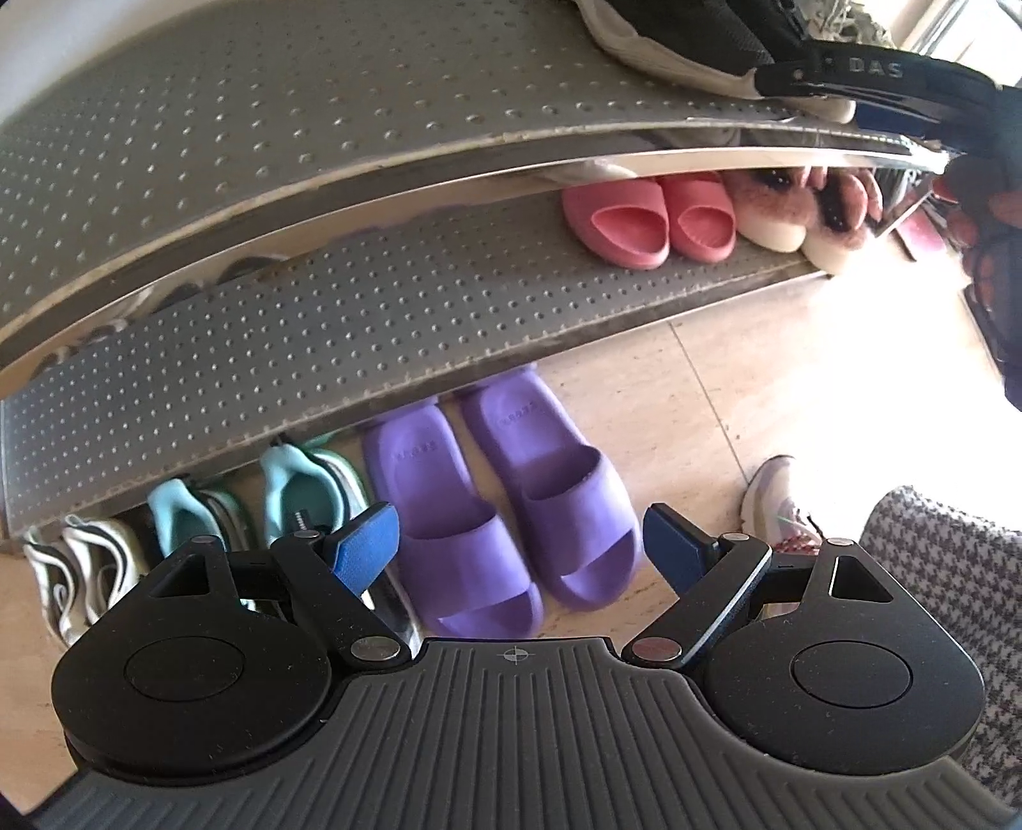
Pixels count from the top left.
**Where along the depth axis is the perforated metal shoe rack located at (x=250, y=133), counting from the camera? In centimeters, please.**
17.2 centimeters.

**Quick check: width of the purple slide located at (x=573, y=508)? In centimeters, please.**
9.1 centimeters.

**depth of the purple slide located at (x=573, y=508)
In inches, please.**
14.8 inches.

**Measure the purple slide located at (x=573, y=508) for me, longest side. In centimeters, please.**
23.4 centimeters.

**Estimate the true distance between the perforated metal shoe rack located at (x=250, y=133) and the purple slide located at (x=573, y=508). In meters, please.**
0.339 meters.

